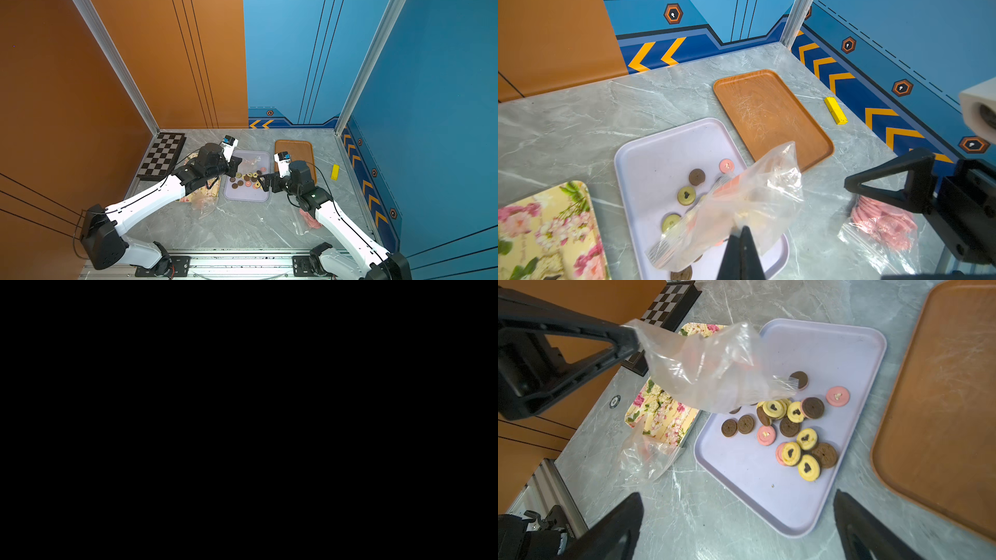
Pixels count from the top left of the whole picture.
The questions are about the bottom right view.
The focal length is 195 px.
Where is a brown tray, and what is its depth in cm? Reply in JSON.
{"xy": [963, 402], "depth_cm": 22.6}
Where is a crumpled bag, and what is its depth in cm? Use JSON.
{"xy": [647, 460], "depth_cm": 33.6}
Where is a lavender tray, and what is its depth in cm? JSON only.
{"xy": [767, 502], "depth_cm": 27.2}
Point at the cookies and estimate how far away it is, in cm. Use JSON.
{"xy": [791, 429], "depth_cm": 29.4}
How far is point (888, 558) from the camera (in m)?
0.062
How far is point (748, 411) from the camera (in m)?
0.352
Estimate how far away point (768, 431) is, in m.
0.309
